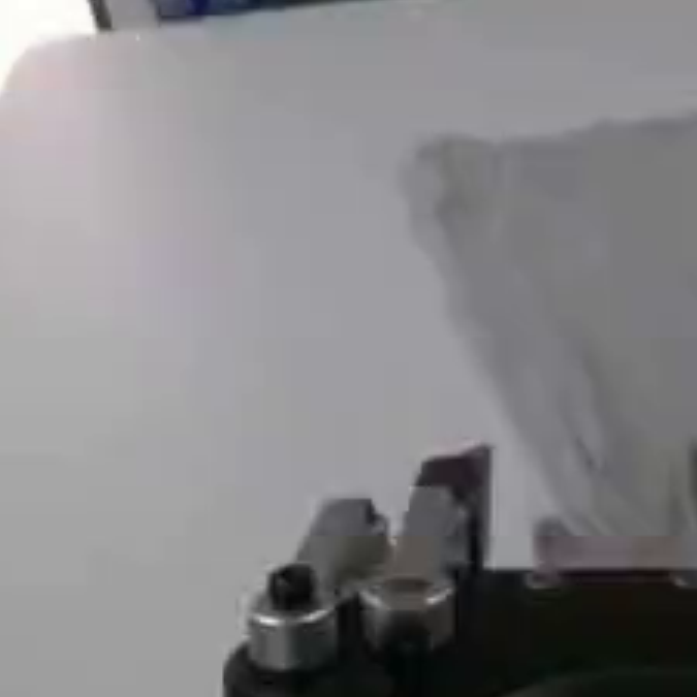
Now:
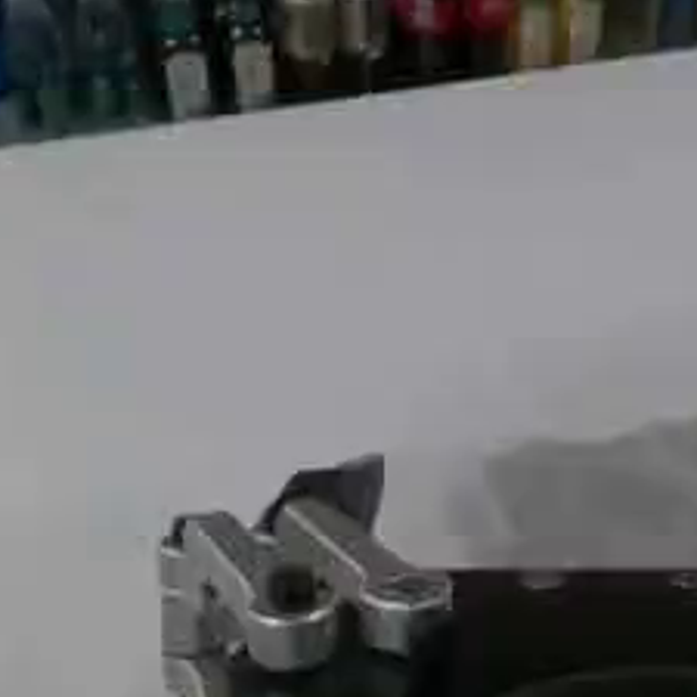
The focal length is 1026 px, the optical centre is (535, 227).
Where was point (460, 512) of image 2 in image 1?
[400, 169]
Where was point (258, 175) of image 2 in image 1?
[353, 30]
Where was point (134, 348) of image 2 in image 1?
[263, 104]
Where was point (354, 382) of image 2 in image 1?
[369, 120]
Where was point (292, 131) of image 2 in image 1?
[380, 9]
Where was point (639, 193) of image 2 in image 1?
[579, 40]
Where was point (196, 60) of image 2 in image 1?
hidden
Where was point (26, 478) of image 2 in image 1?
[200, 150]
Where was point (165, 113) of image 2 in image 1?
hidden
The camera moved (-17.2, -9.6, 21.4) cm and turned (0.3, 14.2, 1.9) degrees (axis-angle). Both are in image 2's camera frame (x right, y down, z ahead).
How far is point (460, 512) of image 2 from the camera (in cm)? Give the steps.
In image 1: (400, 169)
Lens distortion: small
Without the rotation = (400, 169) rotated by (-0.3, -14.2, -1.9) degrees = (125, 180)
Parallax in x = 125 - 460 = -335 px
Pixels from centre = 125 - 535 = -410 px
Depth = (focal length * move right - pixels from centre * move ahead) / parallax = (1026 * (-17.2) - (-410) * 21.4) / (-335) = (-17647.2 - (-8774)) / (-335) = -8873.2 / (-335) = 26.5 cm
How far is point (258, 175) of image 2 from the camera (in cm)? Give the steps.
In image 1: (353, 30)
Lens distortion: small
Without the rotation = (353, 30) rotated by (-0.3, -14.2, -1.9) degrees = (66, 31)
Parallax in x = 66 - 258 = -192 px
Pixels from centre = 66 - 535 = -469 px
Depth = (focal length * move right - pixels from centre * move ahead) / parallax = (1026 * (-17.2) - (-469) * 21.4) / (-192) = (-17647.2 - (-10036.6)) / (-192) = -7610.6 / (-192) = 39.6 cm
